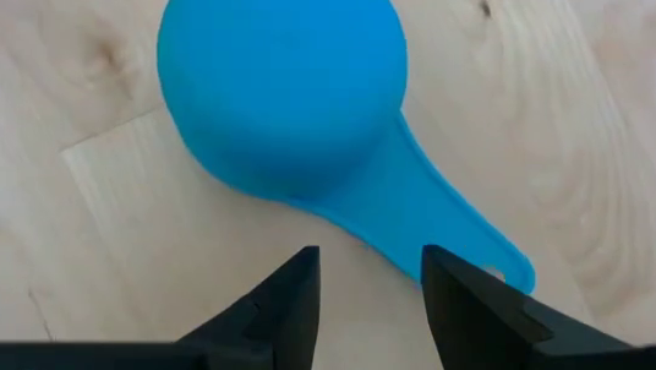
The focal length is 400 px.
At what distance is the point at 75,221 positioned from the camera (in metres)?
0.12

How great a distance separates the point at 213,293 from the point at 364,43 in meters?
0.09

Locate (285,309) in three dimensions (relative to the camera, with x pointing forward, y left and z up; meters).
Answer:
(0.068, 0.007, -0.021)

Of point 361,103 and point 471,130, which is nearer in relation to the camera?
point 361,103

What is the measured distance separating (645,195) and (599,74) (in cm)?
5.0

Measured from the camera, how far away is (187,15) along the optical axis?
87mm

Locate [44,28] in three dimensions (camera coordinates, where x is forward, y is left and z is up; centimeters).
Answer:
(11.8, 8.4, 4.6)

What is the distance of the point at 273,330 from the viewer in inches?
2.41

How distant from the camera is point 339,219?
129 mm

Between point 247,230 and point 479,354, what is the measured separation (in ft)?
0.25

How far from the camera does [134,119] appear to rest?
121 millimetres

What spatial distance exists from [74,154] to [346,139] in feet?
0.27

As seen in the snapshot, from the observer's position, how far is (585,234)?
144 mm

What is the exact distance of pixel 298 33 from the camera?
0.09m

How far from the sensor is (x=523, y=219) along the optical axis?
0.14 metres

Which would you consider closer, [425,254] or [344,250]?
[425,254]

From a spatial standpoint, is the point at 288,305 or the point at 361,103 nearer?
the point at 288,305
